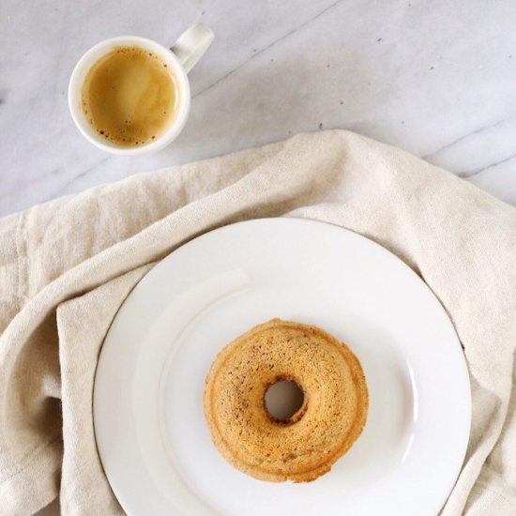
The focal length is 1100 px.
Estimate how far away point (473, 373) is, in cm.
57.7
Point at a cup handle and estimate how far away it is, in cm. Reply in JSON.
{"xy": [192, 45], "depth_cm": 56.6}
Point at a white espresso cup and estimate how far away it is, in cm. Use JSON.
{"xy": [172, 59], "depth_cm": 56.9}
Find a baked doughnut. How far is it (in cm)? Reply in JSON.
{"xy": [308, 424], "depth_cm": 57.0}
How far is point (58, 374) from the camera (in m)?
0.59
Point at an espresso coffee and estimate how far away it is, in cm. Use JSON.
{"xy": [130, 97], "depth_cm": 58.7}
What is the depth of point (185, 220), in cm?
57.7
